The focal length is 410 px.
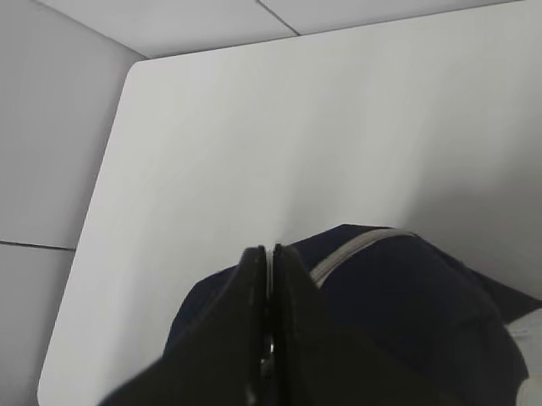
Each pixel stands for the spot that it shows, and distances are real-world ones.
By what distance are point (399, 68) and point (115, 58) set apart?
0.596 metres

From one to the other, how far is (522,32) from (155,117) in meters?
0.526

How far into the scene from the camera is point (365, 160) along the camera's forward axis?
38.5cm

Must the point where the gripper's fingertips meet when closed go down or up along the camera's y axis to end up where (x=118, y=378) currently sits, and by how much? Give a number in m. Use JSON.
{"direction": "down", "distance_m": 0.237}

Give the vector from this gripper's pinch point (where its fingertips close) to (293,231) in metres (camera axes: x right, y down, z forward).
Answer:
(0.022, 0.019, 0.302)

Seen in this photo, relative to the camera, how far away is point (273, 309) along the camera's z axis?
0.105m

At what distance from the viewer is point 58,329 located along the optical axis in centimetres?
74.0

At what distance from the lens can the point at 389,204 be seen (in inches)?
14.05

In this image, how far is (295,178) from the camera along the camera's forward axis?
43.8 cm

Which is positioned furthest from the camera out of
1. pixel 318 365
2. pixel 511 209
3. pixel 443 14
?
pixel 443 14

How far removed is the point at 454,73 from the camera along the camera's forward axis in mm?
346

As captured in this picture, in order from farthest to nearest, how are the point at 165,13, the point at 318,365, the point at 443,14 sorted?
the point at 165,13, the point at 443,14, the point at 318,365

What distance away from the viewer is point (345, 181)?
15.50 inches

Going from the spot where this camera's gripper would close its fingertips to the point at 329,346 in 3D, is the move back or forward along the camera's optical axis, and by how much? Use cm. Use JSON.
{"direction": "back", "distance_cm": 5.0}

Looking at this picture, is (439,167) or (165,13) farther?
(165,13)

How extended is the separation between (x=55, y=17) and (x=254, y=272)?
2.529 ft

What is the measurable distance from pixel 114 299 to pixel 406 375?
64.2 cm

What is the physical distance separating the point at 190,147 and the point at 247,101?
0.388ft

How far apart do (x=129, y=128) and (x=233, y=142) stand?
0.297m

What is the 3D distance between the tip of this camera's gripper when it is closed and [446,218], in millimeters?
240

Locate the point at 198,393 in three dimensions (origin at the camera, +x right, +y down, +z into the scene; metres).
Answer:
(-0.010, 0.028, 0.057)

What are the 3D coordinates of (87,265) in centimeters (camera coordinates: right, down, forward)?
(-31.9, 13.4, 72.0)

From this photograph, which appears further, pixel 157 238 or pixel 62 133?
pixel 62 133

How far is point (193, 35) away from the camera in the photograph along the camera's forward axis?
60.9cm

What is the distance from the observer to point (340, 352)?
0.069 m

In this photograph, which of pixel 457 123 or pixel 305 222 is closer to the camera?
pixel 457 123

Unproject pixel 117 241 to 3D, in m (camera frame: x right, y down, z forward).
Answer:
(-0.250, 0.087, 0.669)
